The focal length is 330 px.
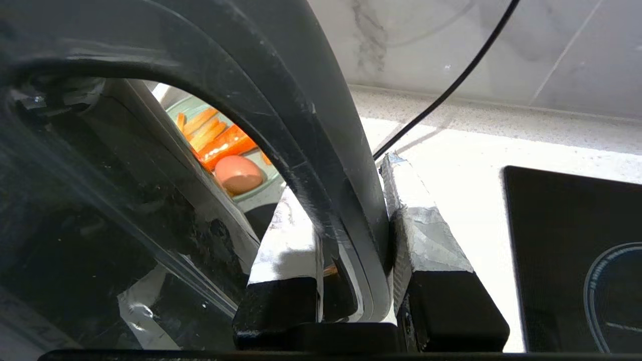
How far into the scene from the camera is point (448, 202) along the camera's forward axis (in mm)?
398

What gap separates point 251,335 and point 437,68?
417 millimetres

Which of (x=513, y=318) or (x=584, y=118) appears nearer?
(x=513, y=318)

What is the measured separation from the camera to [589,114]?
1.370ft

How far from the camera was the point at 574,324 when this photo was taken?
1.026 ft

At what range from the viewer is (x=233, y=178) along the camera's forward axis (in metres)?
0.384

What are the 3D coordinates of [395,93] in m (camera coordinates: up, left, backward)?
(0.130, -0.104, -0.453)

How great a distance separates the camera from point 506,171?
1.363 ft

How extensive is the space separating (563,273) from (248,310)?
38.9 centimetres

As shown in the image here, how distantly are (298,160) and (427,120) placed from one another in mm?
440

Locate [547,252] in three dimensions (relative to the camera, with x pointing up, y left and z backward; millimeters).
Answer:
(-73, -249, -354)

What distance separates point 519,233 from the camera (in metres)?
0.368

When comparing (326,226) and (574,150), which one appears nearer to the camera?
(326,226)

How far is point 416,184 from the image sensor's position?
103 mm

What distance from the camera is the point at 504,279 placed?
341 mm

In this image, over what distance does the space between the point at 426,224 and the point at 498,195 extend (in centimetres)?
36.6

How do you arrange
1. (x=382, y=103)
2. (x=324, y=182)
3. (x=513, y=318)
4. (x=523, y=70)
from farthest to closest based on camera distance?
1. (x=382, y=103)
2. (x=523, y=70)
3. (x=513, y=318)
4. (x=324, y=182)

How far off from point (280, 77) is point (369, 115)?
43.6 cm

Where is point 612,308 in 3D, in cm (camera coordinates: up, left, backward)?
(-12.2, -29.1, -32.1)

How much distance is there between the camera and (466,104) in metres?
0.438

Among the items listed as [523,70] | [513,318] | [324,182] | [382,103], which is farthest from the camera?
[382,103]

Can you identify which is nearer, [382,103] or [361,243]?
[361,243]
